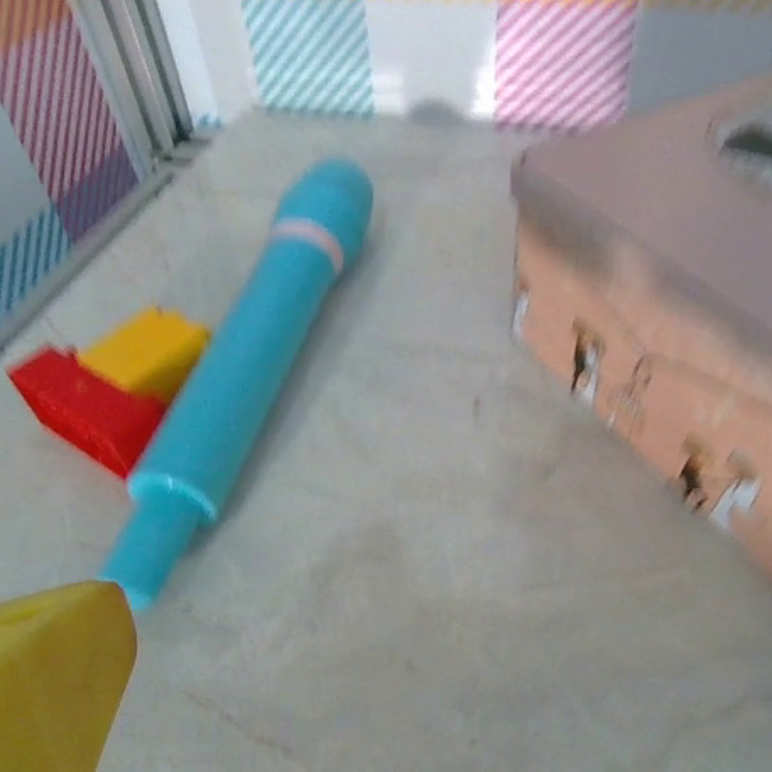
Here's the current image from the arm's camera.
Would the right arm have the shorter reach to the pink tin seen at <764, 264>, if arms stood at the photo's left and right edges?
Options: no | yes
yes
Which way should the gripper move sideways to bump into the teal plastic marker-like cylinder seen at <183, 480>, right or left, from the camera's view?
Options: left | right
left
